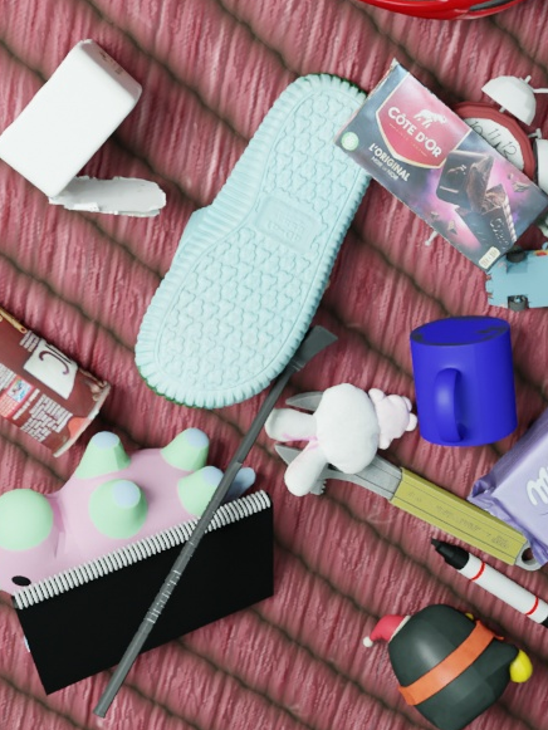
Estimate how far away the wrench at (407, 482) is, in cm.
98.6
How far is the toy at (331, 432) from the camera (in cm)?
93.0
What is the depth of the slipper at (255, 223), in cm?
87.4
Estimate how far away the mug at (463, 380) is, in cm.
91.0
